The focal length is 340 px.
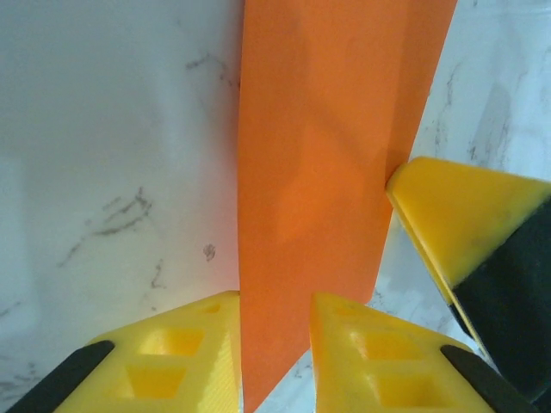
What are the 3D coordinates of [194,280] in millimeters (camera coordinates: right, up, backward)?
(-22, -21, -92)

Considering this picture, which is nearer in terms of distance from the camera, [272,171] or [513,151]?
[272,171]

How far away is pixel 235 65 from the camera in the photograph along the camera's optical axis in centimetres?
8.0

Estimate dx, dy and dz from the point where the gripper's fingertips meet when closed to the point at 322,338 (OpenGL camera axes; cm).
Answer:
(1.0, -0.1, 1.9)

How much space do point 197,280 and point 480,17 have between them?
16.9cm

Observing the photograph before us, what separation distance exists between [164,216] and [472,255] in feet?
0.256

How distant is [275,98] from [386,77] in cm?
5.1

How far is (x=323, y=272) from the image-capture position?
0.427 ft

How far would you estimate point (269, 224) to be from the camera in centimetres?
10.3

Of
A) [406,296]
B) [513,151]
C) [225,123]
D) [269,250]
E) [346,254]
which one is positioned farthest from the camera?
[513,151]

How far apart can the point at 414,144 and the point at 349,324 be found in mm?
105

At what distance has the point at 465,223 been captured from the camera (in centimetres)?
8.9

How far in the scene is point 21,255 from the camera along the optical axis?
63mm

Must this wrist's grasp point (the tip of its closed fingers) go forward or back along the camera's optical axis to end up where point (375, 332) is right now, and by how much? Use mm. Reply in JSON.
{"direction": "back", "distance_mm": 26}

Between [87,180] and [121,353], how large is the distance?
3.4 centimetres

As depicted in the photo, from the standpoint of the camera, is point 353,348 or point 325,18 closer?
point 353,348

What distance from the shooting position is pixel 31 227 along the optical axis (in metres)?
0.063

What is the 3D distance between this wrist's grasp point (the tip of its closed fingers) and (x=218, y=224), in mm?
29

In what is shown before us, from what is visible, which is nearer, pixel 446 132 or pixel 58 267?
pixel 58 267

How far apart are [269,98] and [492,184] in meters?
0.063

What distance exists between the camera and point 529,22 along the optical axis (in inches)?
7.63

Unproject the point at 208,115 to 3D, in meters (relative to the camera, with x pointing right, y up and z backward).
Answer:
(-0.015, 0.021, -0.079)

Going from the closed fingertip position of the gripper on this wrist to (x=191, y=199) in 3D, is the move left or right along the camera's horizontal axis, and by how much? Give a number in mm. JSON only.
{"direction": "left", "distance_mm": 22}

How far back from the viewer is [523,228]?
0.264 feet

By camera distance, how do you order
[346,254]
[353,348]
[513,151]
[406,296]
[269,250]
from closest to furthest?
[353,348]
[269,250]
[346,254]
[406,296]
[513,151]

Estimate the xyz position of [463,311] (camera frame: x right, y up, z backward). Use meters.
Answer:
(0.049, -0.027, -0.086)

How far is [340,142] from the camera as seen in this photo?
112 mm
